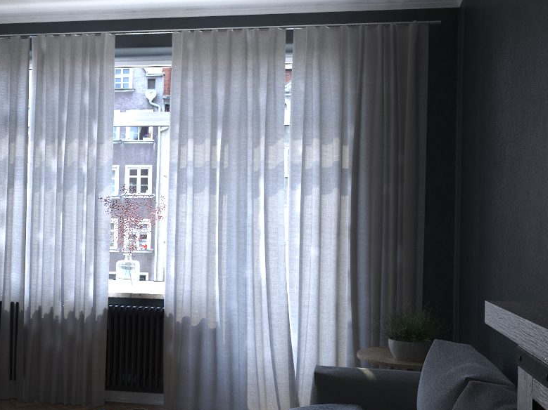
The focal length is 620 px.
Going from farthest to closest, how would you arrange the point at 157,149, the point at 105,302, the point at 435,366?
the point at 157,149 → the point at 105,302 → the point at 435,366

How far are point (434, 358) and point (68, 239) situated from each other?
2.90 m

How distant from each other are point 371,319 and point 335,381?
1209 mm

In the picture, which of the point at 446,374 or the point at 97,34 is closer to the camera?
the point at 446,374

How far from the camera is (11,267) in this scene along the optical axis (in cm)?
470

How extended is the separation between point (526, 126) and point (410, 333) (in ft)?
4.69

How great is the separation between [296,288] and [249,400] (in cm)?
85

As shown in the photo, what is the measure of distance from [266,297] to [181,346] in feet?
2.42

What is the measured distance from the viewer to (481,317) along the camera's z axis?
346 cm

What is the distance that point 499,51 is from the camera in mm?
3200

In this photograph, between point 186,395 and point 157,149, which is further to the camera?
point 157,149

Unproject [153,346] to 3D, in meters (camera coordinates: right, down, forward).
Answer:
(-0.89, 1.05, 4.55)

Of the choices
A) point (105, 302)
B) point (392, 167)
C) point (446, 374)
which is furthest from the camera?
point (105, 302)

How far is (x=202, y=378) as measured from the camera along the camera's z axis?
174 inches

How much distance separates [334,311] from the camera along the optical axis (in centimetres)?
434

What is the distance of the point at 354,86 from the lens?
441 centimetres

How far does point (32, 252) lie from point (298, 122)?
7.21 ft

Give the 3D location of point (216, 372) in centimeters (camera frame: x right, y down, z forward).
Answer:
(-41, 120, 440)

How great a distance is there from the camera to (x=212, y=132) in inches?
176

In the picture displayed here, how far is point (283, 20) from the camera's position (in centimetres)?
468

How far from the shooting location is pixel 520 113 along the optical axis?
8.99 ft

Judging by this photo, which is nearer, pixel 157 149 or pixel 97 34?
pixel 97 34

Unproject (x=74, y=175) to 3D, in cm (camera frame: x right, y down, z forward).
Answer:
(-150, -22, 465)
